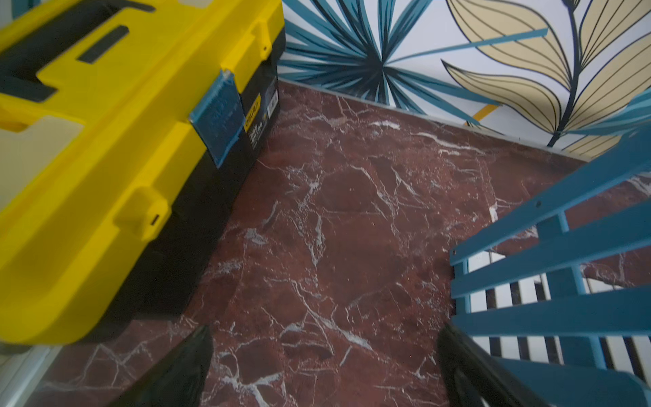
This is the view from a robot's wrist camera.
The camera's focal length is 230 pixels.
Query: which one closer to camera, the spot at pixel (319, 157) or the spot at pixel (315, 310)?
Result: the spot at pixel (315, 310)
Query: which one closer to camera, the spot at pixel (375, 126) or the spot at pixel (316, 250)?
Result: the spot at pixel (316, 250)
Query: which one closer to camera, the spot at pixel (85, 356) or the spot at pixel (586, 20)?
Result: the spot at pixel (85, 356)
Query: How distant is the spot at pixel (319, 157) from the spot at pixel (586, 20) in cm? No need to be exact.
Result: approximately 39 centimetres
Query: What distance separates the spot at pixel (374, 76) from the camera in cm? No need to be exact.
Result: approximately 42 centimetres
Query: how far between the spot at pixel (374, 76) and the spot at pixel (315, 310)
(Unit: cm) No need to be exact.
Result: approximately 38 centimetres
